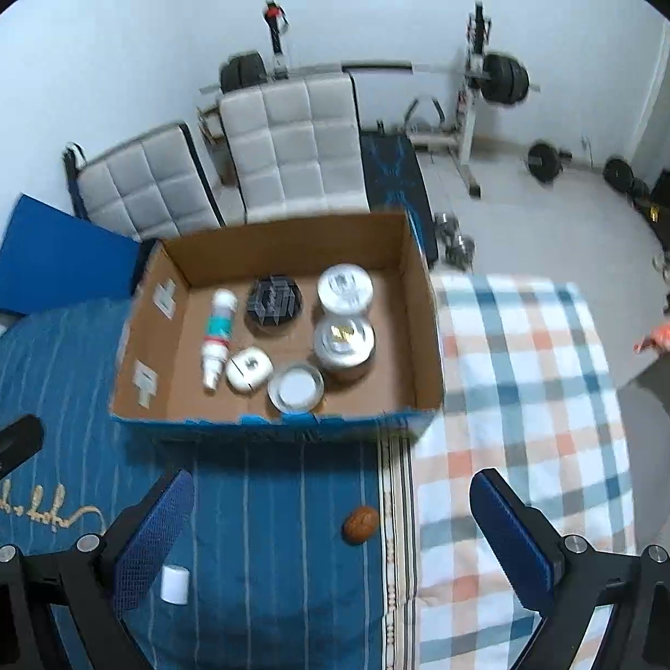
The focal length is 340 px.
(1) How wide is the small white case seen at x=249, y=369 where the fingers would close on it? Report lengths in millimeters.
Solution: roughly 58 mm
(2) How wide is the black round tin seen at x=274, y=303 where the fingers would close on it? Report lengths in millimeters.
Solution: roughly 74 mm
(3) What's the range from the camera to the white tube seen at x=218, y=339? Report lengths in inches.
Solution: roughly 16.3 in
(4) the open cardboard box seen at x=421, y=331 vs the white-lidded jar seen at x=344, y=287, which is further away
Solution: the white-lidded jar
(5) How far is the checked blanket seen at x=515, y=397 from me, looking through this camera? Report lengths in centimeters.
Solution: roughly 37.6 cm
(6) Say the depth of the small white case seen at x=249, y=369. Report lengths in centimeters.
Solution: roughly 40.6 cm
